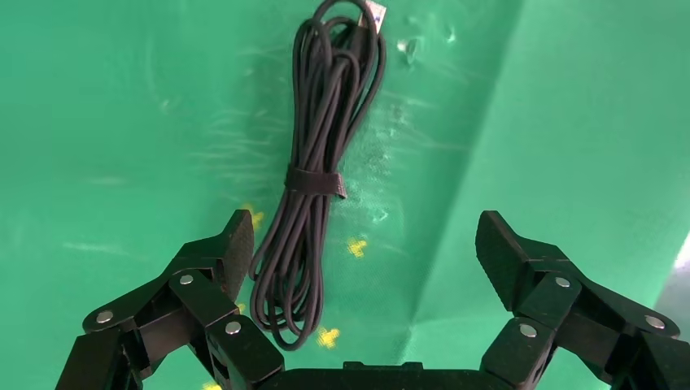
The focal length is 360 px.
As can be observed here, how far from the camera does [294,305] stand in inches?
6.78

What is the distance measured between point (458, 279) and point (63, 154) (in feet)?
0.660

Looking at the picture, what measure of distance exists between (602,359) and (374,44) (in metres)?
0.135

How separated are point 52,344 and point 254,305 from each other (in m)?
0.114

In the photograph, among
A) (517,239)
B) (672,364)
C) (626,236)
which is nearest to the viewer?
(672,364)

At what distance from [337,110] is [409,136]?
3.7 cm

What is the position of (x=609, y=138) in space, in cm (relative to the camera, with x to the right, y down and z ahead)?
(12.7, -2.9, 16.9)

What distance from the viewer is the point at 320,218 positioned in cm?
16.1

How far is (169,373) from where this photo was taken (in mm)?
189

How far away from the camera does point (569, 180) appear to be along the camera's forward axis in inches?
6.79

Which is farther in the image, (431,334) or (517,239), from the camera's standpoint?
(431,334)

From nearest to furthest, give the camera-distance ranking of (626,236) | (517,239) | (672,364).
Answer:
(672,364)
(517,239)
(626,236)

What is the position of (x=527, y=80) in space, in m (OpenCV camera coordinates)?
(0.084, -0.055, 0.162)

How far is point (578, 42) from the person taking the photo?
15.9cm

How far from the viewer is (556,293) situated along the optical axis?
0.322 ft

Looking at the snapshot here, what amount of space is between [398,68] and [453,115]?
0.110 feet

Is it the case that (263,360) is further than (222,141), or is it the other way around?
(222,141)

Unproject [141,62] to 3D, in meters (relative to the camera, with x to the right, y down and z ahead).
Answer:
(-0.091, -0.061, 0.157)

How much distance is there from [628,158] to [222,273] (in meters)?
0.192

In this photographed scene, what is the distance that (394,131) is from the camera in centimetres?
16.5

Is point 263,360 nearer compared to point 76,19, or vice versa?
point 263,360

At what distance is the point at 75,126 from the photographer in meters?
0.162

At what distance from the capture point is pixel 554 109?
0.165 m
